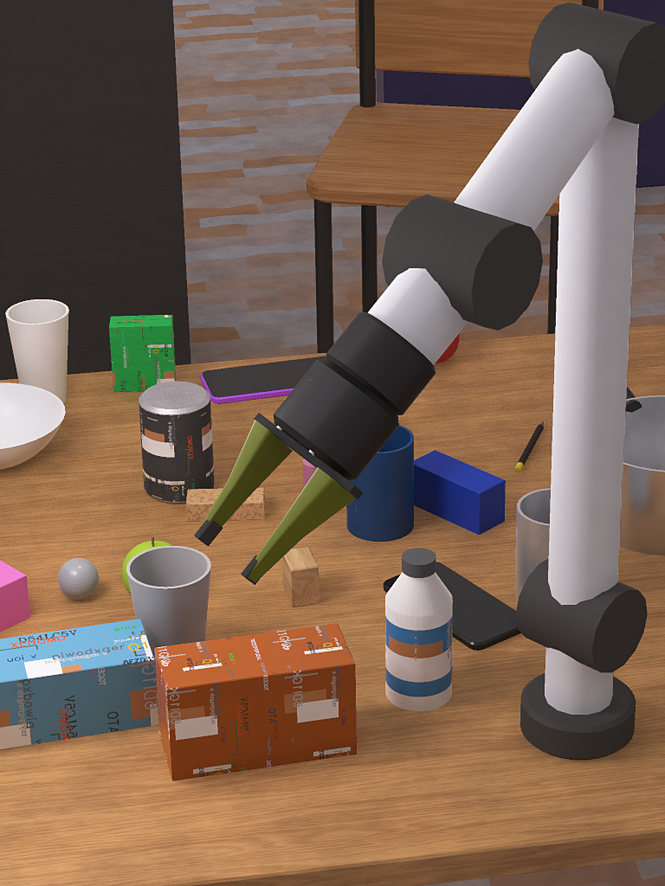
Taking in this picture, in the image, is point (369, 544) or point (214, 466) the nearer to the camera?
point (369, 544)

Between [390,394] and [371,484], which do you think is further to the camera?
[371,484]

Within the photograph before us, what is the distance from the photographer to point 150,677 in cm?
197.6

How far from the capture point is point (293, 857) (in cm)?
183.0

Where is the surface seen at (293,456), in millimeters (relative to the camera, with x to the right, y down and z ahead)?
(-43, 14, 2450)

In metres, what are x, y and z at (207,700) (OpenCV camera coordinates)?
(-0.104, 0.215, 1.896)

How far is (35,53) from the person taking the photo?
3578mm

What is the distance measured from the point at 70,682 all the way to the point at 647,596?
57.6cm

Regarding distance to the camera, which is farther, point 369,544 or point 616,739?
point 369,544

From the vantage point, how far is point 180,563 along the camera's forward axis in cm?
207.4

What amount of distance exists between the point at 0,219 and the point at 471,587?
1726mm

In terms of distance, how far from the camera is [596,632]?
73.85 inches

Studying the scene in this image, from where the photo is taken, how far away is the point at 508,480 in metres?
2.393

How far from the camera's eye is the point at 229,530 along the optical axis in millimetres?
2308

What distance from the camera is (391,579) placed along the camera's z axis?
2.200 m

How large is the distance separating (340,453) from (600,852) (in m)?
0.503

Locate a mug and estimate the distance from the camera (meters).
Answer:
(385,492), 2.257 meters

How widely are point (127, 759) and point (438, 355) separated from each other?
57.0 cm
